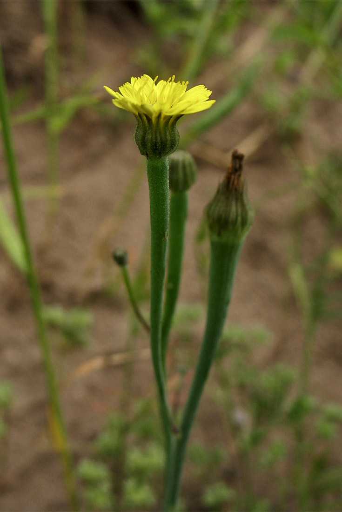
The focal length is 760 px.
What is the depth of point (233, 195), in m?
0.075
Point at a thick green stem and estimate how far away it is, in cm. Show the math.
Location: (158, 276)
Edge pixels: (156, 159), (166, 450)
Apparent span = sqrt((166 - 156)^2 + (450 - 159)^2) = 291 px
Actual span ≈ 2.6 cm
Depth = focal length * actual span / apparent span = 760 * 2.6 / 291 = 6.8 cm
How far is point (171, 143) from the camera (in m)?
0.062
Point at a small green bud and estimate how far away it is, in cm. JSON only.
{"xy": [231, 205], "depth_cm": 7.6}
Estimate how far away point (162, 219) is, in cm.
6.5
